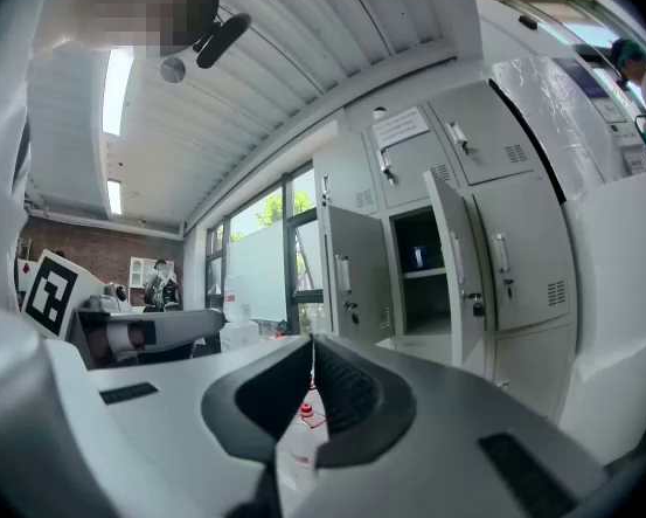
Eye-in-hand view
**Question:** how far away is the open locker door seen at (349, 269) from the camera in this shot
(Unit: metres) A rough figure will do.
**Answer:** 0.48 metres

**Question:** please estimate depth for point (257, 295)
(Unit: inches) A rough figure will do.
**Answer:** 90 inches

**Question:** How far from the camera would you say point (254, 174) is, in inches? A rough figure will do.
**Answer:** 81 inches

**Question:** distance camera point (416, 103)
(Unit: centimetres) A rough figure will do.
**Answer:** 54 centimetres

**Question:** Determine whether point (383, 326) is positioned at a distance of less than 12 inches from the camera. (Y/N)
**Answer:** N

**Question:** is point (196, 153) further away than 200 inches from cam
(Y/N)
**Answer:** N

